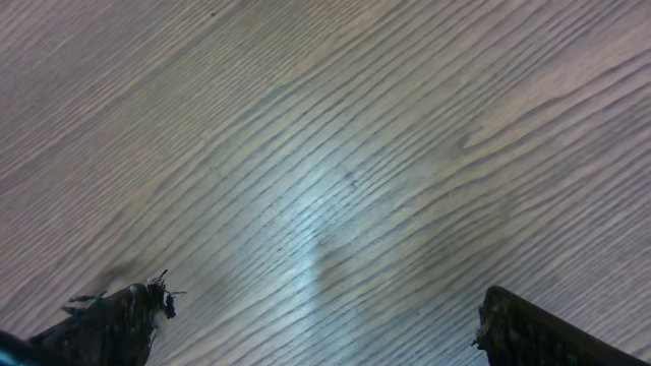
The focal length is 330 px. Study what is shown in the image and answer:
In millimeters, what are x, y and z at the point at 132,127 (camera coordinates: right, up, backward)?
(-161, 45, -278)

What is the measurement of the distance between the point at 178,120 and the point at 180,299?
0.143 metres

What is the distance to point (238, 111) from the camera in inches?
10.41

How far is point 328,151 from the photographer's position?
248 mm

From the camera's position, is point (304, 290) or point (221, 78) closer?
point (304, 290)

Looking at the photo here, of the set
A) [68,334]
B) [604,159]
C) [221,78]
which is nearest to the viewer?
[68,334]

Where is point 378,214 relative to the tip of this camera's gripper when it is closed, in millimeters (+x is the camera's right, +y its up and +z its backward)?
(40, 11, -141)

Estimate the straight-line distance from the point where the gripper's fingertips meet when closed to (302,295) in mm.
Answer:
151

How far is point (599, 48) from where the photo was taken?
227 millimetres

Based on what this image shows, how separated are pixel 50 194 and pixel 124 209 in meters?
0.075

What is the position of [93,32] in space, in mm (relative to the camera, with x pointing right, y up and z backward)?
(-210, 136, -298)

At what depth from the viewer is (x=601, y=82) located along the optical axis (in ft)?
0.734

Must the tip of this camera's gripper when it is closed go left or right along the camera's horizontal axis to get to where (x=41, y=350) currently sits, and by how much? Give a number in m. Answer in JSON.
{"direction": "left", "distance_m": 0.049}

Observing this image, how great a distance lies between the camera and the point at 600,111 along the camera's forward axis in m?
0.221

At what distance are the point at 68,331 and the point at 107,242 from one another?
242 millimetres

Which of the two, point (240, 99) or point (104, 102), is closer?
point (240, 99)

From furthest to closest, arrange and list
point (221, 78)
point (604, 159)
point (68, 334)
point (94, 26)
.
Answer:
point (94, 26) → point (221, 78) → point (604, 159) → point (68, 334)

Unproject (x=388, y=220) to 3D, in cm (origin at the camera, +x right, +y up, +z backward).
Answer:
(4.6, -2.8, -23.4)

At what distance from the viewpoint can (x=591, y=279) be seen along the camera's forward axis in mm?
209

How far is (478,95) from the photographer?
0.774 ft

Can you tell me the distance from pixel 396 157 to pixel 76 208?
267mm

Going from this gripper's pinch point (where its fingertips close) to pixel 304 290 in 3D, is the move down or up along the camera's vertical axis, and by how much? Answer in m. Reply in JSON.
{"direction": "down", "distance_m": 0.044}

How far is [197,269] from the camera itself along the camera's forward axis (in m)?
0.252

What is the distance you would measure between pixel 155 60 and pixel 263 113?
113mm

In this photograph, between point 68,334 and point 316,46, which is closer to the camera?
point 68,334

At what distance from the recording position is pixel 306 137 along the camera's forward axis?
0.252m

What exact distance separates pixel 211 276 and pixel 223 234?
0.033m
